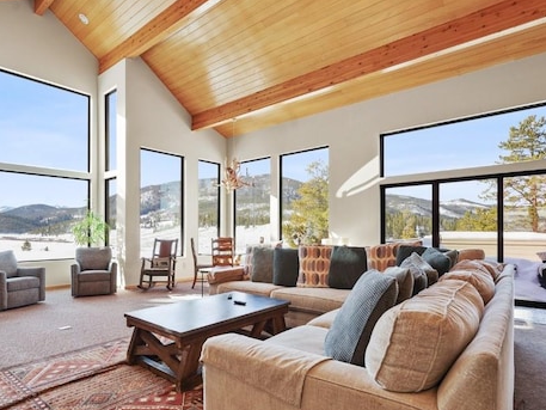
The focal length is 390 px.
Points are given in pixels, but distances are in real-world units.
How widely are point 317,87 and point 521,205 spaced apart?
346 cm

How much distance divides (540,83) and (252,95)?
4.43 metres

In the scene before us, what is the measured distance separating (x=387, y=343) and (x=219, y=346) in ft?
2.61

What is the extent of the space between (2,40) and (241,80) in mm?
4081

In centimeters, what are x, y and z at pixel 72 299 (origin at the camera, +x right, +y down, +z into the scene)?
(-309, 145, 584)

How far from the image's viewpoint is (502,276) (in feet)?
9.55

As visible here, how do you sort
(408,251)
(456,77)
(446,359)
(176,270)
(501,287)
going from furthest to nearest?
1. (176,270)
2. (456,77)
3. (408,251)
4. (501,287)
5. (446,359)

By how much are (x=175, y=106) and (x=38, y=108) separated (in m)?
2.59

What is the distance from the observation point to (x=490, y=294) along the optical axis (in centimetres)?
231

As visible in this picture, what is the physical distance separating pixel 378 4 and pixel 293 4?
3.77 feet

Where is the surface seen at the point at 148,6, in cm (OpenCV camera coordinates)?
(-194, -310, 578)

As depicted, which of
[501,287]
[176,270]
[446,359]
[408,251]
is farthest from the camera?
[176,270]

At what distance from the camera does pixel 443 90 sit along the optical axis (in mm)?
6352

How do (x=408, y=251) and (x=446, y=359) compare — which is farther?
(x=408, y=251)

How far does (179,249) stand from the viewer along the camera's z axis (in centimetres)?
826

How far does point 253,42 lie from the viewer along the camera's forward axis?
6149 mm

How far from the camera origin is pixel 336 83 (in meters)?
6.08

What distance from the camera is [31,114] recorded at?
667 cm

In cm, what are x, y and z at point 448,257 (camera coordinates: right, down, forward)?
(156, 46, 363)

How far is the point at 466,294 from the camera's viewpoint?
1.89 metres

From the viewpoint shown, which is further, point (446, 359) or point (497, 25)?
point (497, 25)

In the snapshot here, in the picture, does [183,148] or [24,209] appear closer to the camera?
[24,209]

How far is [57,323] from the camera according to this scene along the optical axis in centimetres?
443
